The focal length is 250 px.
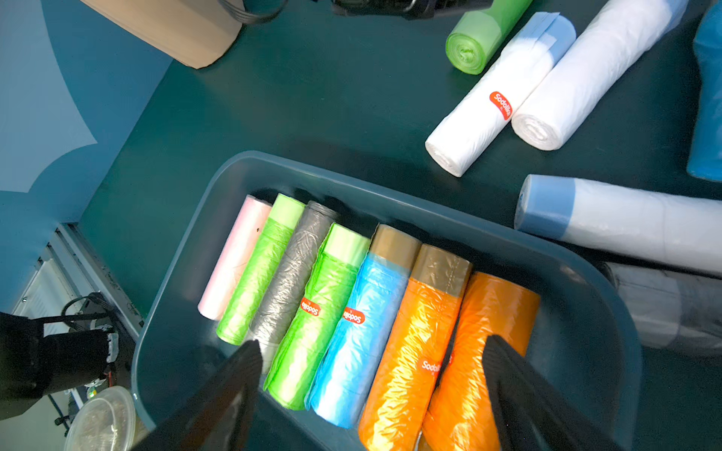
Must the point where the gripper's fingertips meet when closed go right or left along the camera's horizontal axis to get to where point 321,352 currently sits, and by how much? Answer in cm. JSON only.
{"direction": "left", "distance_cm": 3.8}

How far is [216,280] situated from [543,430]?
0.29 meters

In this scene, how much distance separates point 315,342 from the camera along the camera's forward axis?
0.22 metres

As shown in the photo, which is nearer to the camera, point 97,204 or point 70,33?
point 70,33

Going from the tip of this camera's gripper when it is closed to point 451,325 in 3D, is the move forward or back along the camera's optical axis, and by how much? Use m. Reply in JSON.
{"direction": "forward", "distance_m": 0.099}

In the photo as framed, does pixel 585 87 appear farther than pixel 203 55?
No

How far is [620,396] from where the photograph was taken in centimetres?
12.7

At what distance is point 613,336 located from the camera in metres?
0.14

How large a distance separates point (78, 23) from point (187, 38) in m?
0.18

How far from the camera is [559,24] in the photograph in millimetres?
208

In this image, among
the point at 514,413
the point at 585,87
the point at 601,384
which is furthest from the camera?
the point at 585,87

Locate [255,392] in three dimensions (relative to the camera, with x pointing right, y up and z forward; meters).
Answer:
(-0.039, -0.061, 0.094)

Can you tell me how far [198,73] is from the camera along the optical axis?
18.13 inches

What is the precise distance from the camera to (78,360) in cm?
30.6

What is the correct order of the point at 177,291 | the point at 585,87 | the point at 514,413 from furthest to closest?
the point at 177,291
the point at 585,87
the point at 514,413

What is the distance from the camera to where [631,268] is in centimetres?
16.4

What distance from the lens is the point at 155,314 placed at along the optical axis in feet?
0.83

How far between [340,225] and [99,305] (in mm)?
410

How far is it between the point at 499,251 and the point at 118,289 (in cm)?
52.8

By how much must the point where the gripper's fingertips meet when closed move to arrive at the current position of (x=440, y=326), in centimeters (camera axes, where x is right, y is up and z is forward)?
(5.5, -2.7, 9.5)

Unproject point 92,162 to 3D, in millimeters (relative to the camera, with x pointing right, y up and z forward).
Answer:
(-516, 93, 486)

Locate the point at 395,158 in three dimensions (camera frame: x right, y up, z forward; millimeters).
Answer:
(39, 58, 282)

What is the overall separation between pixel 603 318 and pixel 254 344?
18.5 cm

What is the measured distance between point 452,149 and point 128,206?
1.739ft

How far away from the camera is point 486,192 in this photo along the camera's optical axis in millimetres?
240

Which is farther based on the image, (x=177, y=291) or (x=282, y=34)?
(x=282, y=34)

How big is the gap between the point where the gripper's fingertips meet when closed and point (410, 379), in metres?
0.12
